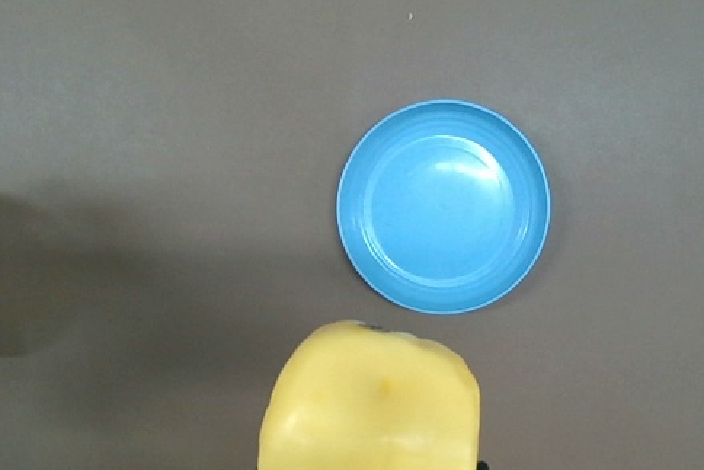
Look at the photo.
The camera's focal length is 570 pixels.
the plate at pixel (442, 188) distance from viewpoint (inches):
21
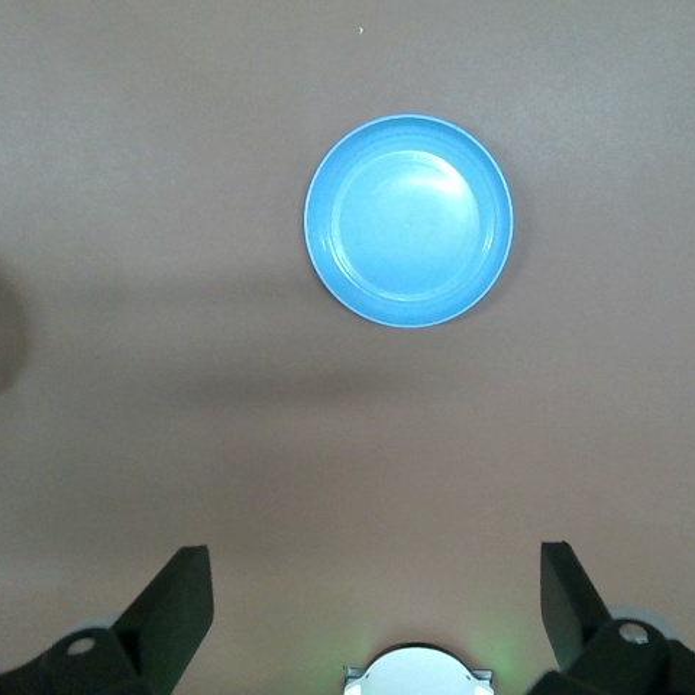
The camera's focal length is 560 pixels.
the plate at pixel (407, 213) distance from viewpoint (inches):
21
